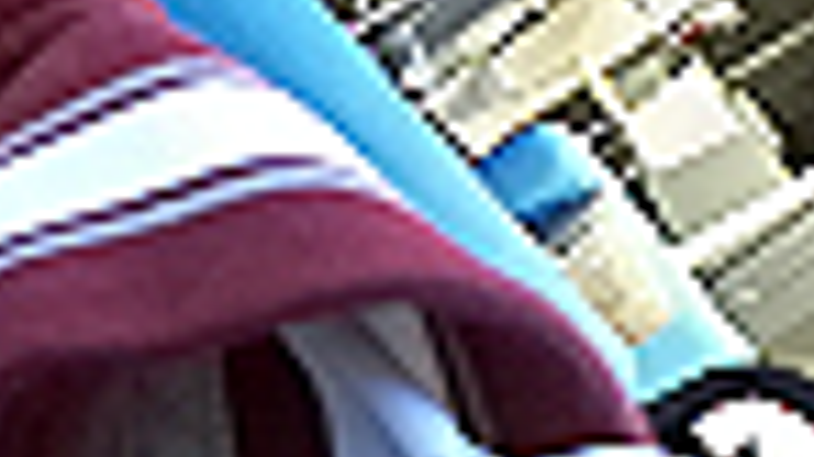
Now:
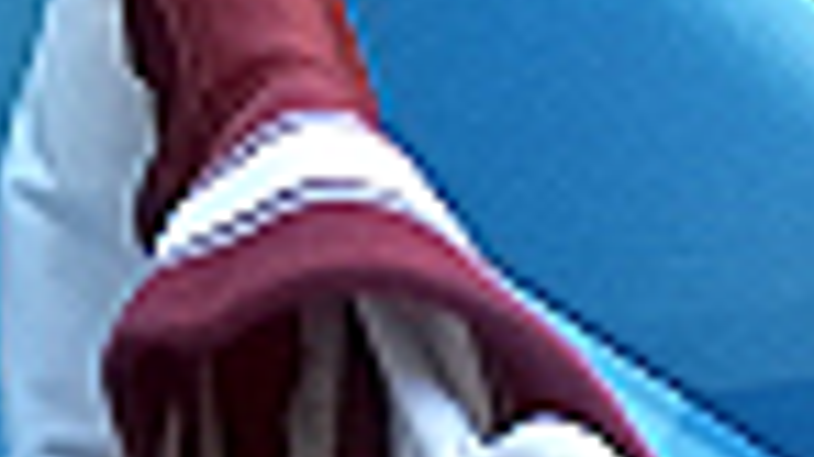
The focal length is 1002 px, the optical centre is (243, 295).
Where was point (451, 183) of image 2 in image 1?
out of view
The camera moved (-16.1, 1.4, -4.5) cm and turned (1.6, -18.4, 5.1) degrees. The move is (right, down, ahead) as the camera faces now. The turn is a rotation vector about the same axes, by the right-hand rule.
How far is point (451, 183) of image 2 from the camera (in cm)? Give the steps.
In image 1: out of view, so can't triangulate
Depth by eye: about 96.0 cm
